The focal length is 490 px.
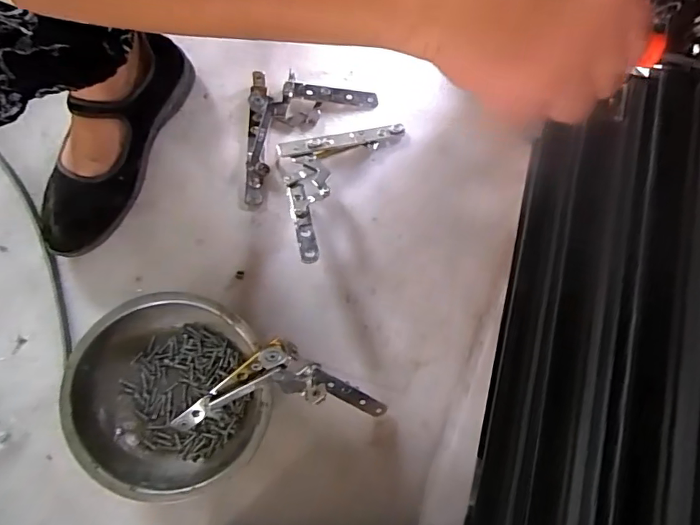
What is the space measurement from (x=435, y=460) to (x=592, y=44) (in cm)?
41.2

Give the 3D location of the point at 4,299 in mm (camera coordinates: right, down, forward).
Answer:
(-362, 39, 514)

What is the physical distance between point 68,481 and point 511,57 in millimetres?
525

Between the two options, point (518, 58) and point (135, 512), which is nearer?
point (518, 58)

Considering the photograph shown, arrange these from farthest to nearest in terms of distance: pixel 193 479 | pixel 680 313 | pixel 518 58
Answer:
1. pixel 193 479
2. pixel 680 313
3. pixel 518 58

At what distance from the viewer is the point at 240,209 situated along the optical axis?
0.542 m

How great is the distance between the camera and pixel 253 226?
53.5 centimetres

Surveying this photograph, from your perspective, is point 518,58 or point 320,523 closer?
point 518,58

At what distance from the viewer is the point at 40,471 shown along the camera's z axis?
477mm

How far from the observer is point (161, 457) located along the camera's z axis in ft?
1.561

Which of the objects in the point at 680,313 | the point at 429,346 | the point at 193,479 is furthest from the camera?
the point at 429,346

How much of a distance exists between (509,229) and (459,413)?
207mm

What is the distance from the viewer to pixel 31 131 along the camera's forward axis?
54.4 cm

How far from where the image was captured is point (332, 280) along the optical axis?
530mm

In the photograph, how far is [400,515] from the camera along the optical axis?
0.489m

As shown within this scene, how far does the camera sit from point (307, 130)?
56.6cm

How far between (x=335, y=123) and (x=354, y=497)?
0.405 metres

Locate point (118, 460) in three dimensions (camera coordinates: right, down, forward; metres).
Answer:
(-0.220, 0.189, 0.467)

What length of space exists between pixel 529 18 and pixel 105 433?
1.578 feet

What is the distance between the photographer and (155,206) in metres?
0.537

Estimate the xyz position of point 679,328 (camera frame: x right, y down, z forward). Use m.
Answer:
(0.166, 0.033, 0.248)

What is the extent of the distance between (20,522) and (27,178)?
352 millimetres

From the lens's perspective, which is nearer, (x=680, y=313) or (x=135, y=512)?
(x=680, y=313)
